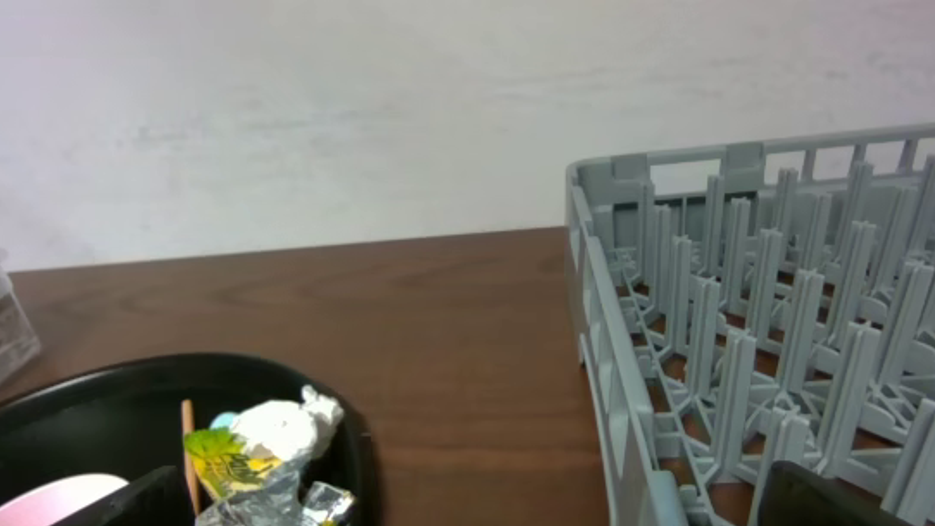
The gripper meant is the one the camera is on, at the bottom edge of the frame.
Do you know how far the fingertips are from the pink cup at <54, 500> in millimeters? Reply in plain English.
Measured at the fingertips, my distance to the pink cup at <54, 500> is 219 millimeters.
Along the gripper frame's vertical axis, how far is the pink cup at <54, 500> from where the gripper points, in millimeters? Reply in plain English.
For the arm to point straight at the pink cup at <54, 500>, its up/down shift in the gripper's own frame is 94 millimeters down.
